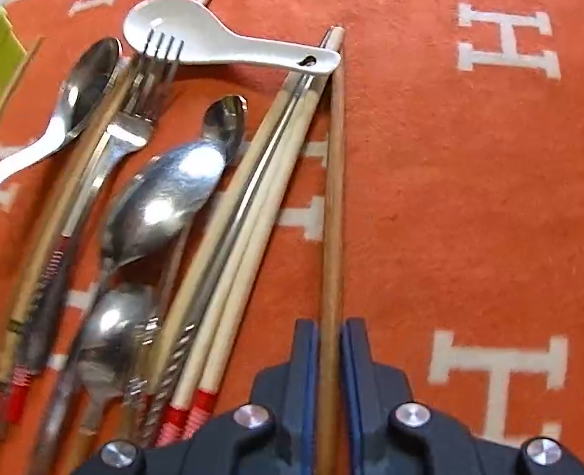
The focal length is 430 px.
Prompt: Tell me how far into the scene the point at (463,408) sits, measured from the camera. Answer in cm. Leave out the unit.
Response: 11.6

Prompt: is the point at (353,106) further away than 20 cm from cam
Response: No

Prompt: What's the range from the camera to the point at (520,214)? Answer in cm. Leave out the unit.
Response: 13.1

